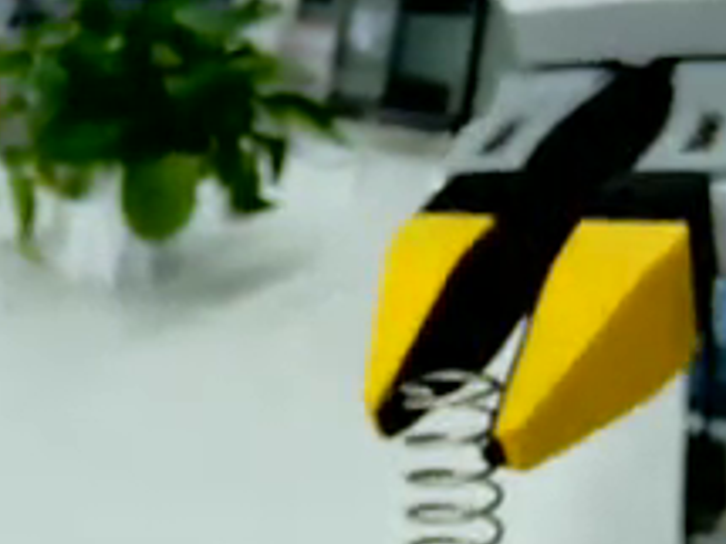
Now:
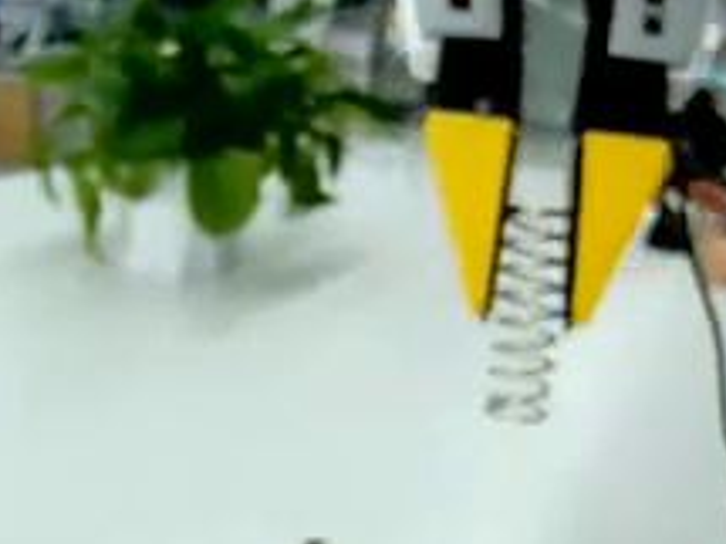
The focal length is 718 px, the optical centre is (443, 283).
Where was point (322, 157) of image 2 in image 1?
[264, 161]
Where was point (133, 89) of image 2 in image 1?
[72, 87]
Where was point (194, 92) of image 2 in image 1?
[135, 92]
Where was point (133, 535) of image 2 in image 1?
out of view
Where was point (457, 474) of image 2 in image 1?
[384, 503]
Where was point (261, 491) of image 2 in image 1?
[181, 515]
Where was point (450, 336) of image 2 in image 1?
hidden
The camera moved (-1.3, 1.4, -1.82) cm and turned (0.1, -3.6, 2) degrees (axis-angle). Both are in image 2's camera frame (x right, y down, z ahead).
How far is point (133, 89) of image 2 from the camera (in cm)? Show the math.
Match in image 1: (72, 87)
Lens distortion: too large to triangulate
Estimated depth: about 60.6 cm
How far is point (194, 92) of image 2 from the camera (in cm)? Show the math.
Match in image 1: (135, 92)
Lens distortion: too large to triangulate
Estimated depth: about 61.1 cm
